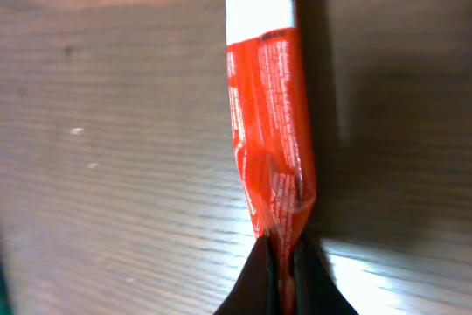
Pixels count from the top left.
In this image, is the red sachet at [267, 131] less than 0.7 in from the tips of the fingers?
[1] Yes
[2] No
[2] No
